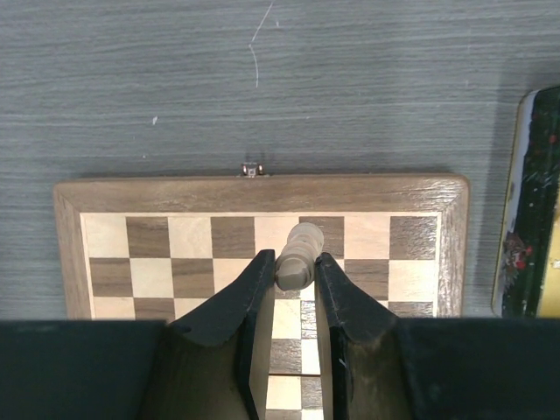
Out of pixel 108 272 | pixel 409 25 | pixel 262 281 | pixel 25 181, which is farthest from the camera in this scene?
pixel 25 181

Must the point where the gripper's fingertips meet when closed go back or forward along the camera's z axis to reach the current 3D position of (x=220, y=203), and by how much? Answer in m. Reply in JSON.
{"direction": "forward", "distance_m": 0.113}

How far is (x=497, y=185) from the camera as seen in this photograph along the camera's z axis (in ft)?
0.856

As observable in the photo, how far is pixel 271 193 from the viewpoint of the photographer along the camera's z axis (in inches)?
10.11

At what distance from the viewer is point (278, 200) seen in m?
0.257

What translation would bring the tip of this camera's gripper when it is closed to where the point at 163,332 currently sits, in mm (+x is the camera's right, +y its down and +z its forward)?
(-18, -7, -109)

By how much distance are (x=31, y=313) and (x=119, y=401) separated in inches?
13.86

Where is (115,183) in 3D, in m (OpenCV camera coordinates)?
(-0.114, -0.018, 0.269)

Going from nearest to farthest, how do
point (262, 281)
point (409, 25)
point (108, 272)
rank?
point (262, 281) → point (409, 25) → point (108, 272)

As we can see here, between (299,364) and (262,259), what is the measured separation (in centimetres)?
17.2

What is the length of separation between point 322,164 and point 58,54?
0.686 feet

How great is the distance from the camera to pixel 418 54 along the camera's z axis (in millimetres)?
254

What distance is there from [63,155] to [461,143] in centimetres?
29.5

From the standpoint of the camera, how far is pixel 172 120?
0.282 meters

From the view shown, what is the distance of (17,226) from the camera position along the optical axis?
311 millimetres

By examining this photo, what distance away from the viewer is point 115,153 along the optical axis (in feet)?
0.956

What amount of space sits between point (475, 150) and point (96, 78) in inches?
10.95

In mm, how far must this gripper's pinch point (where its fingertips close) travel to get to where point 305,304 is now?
126

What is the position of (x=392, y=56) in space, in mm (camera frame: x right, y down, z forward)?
(78, -105, 256)

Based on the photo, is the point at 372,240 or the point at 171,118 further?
the point at 171,118

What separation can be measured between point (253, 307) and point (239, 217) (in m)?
0.173

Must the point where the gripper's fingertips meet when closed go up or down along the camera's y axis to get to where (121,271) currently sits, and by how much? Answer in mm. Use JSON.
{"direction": "down", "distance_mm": 25}

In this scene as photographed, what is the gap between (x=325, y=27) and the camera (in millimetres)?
259

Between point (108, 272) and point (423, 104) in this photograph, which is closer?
point (423, 104)

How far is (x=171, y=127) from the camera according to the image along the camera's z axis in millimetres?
283

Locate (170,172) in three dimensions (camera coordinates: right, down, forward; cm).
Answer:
(-8.2, -2.8, 28.9)

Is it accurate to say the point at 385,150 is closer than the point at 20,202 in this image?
Yes
